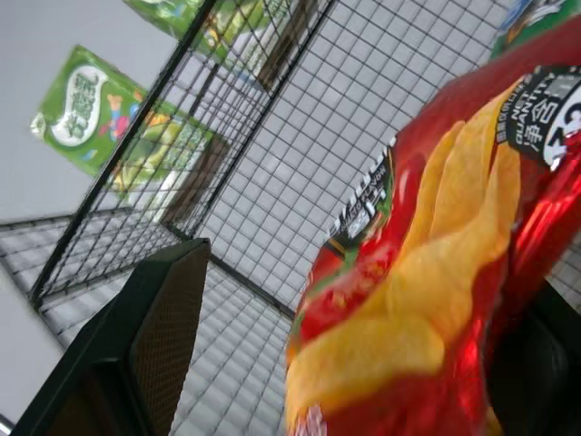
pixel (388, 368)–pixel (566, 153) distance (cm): 5.2
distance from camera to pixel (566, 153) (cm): 6.1
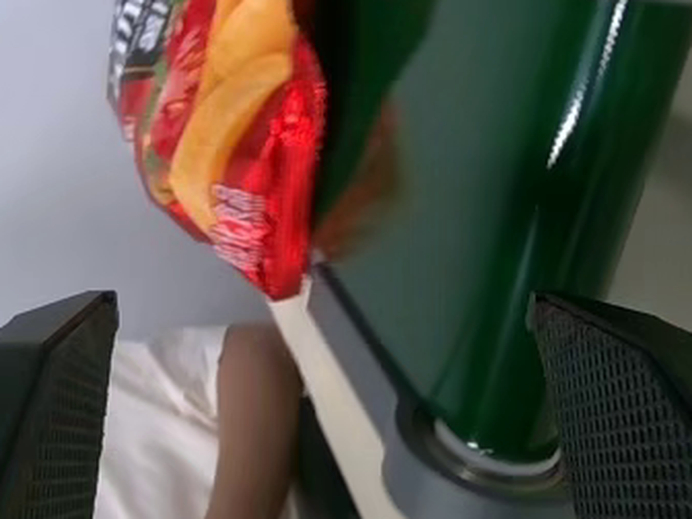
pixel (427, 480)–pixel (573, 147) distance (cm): 6.5
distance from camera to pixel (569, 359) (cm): 9.9
